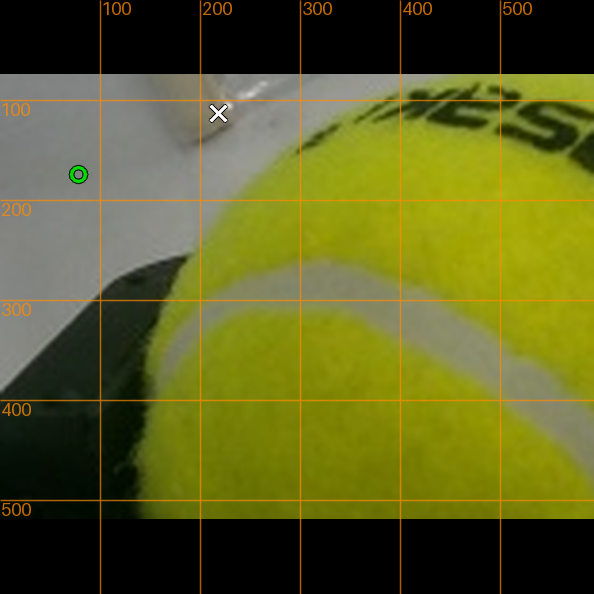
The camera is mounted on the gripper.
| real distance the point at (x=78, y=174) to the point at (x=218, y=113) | 32 millimeters |
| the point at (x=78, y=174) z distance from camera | 173 millimeters |
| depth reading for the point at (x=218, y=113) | 161 millimeters |
